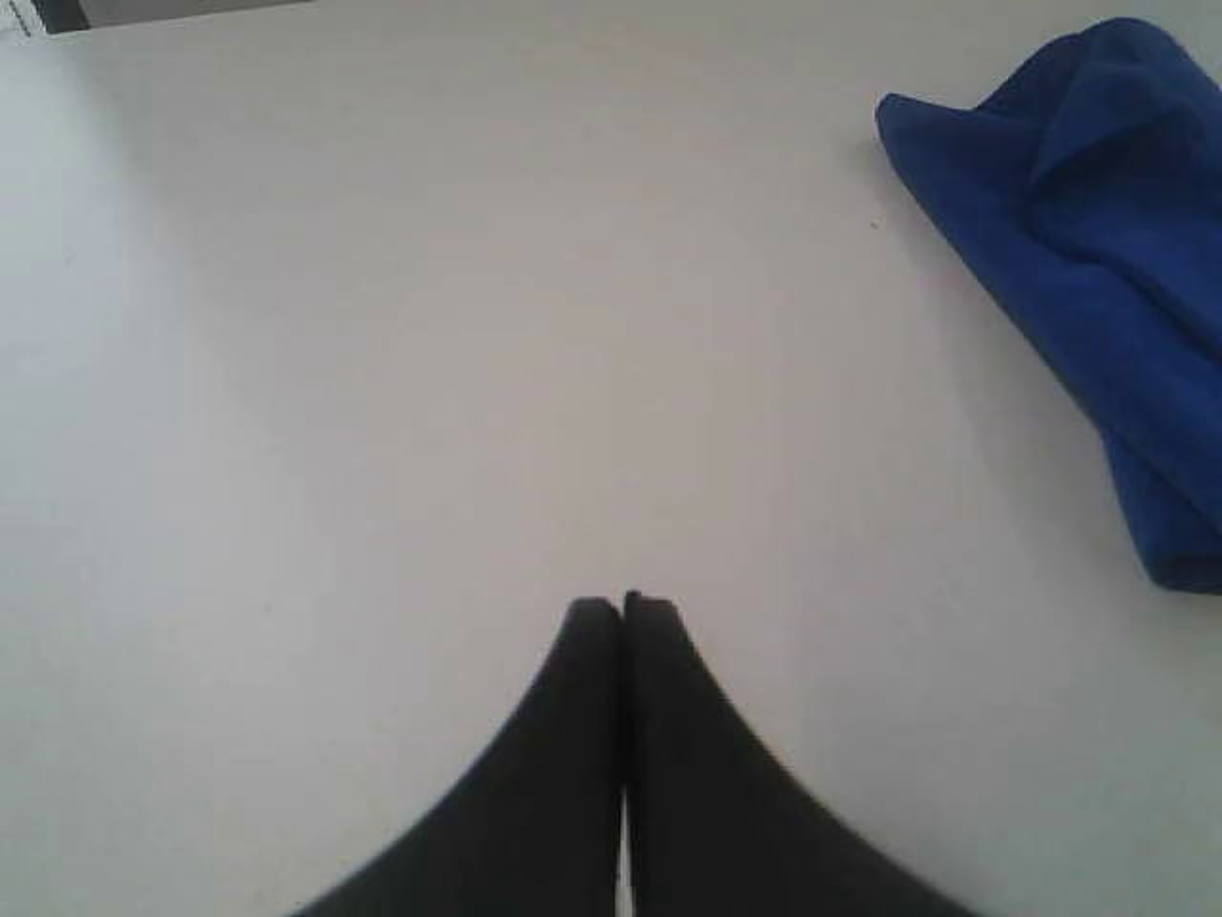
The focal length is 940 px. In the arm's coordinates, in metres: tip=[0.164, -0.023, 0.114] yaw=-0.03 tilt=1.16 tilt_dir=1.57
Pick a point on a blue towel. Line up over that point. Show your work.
Blue towel: pixel (1108, 287)
Where the gripper would land: below the image
Gap right in the image ≈ 0.166 m
Gap up in the image ≈ 0.206 m
Image right, in the arm's axes = (cos(yaw), sin(yaw)) = (cos(-0.03), sin(-0.03)) = (1.000, -0.030)
Image up, in the arm's axes = (-sin(yaw), cos(yaw)) = (0.030, 1.000)
Move = gap right × image right + gap up × image up = 0.166 × (1.000, -0.030) + 0.206 × (0.030, 1.000) = (0.172, 0.201) m
Target = tip + move = (0.164, -0.023) + (0.172, 0.201) = (0.336, 0.178) m
Length of the move = √(0.172² + 0.201²) = 0.265 m
Lined up before moving (within 0.02 m)? 0.265 ≥ 0.02, so no
